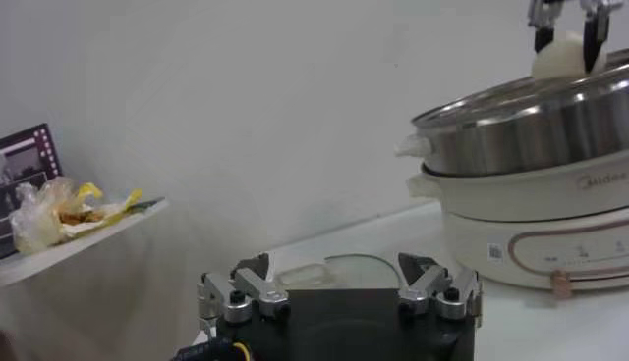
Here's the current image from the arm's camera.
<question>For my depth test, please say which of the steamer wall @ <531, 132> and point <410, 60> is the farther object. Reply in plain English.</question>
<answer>Point <410, 60>.</answer>
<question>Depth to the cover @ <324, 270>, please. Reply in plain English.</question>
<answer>Somewhere near 516 millimeters.</answer>
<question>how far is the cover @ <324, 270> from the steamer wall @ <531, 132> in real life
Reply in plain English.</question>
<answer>Estimated: 337 millimeters.</answer>
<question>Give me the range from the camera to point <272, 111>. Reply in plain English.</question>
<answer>Approximately 767 millimeters.</answer>
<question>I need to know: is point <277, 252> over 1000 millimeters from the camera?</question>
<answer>No</answer>
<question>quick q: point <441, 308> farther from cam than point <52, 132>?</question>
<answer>No</answer>
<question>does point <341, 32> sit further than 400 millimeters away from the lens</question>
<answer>Yes</answer>
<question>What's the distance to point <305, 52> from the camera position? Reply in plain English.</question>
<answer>728 millimeters or so.</answer>
